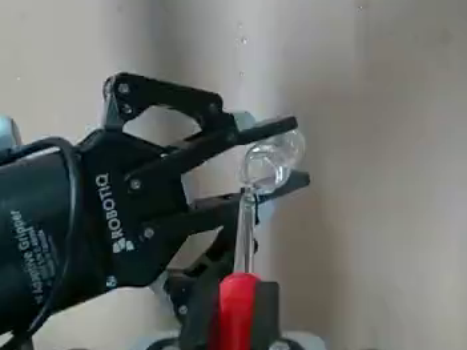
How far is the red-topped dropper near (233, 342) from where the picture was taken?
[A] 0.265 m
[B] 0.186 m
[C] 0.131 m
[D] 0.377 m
C
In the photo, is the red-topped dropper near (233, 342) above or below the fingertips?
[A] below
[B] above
A
